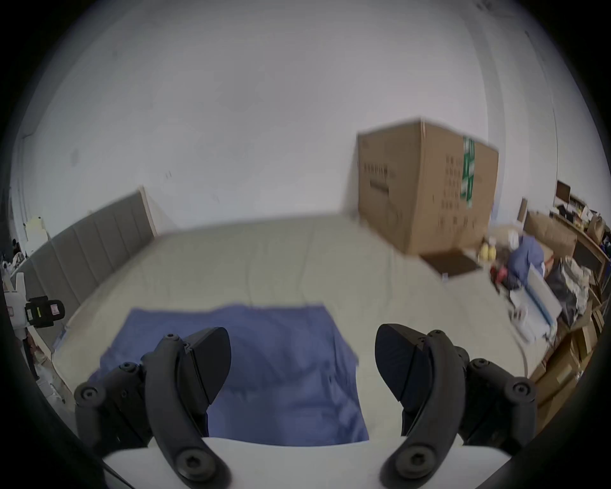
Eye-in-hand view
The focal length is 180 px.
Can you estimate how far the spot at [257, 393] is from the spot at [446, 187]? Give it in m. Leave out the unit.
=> 0.861
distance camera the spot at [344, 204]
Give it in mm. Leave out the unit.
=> 1183
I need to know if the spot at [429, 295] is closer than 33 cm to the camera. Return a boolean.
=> False
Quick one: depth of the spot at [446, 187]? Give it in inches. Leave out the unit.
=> 21.1
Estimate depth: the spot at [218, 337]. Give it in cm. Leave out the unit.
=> 8.9
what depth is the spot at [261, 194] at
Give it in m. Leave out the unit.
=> 1.099
